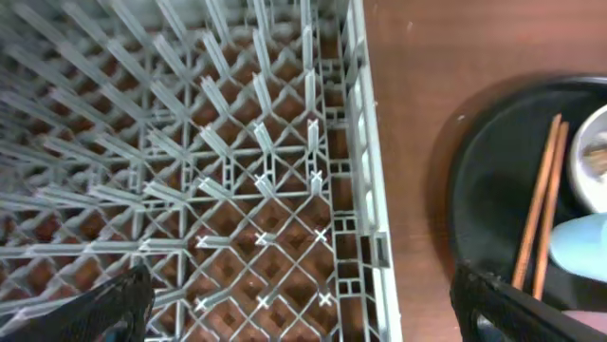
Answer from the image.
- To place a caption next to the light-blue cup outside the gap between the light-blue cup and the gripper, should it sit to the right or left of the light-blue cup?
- Right.
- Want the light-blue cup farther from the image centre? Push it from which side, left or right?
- Left.
